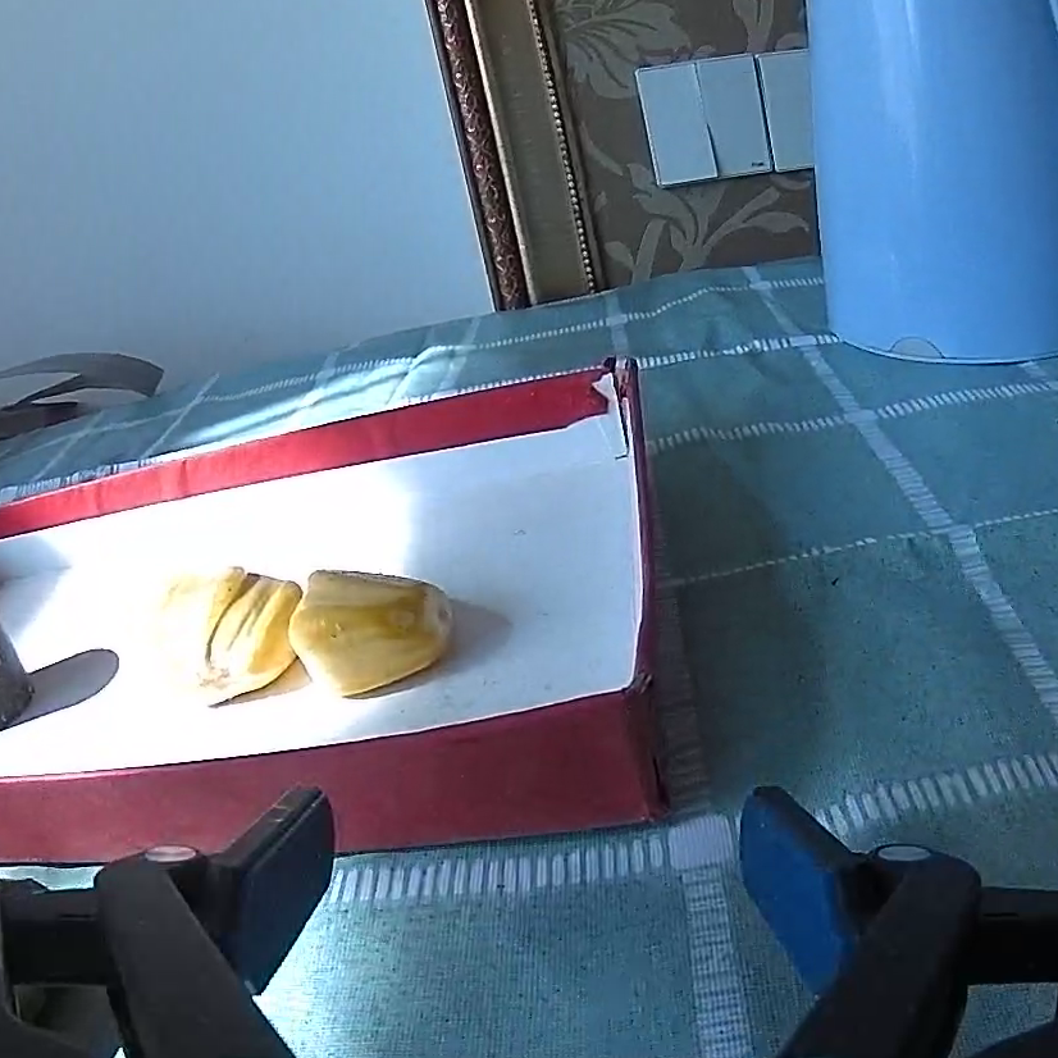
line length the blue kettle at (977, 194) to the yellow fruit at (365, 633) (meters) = 0.316
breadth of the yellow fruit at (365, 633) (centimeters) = 4.2
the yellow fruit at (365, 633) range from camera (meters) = 0.245
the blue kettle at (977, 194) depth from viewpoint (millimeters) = 360
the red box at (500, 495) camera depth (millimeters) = 339
